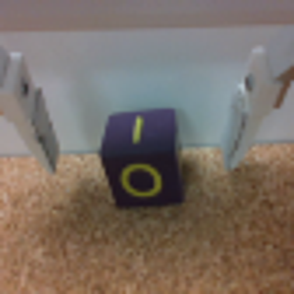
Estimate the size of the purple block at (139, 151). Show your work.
True size: about 4.5 cm
Endpoints: (137, 114), (144, 205)
Size in the image = sqrt((144 - 137)^2 + (205 - 114)^2) = 91 px
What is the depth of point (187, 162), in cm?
20.5
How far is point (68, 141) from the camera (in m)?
0.22
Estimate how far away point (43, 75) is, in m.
0.20
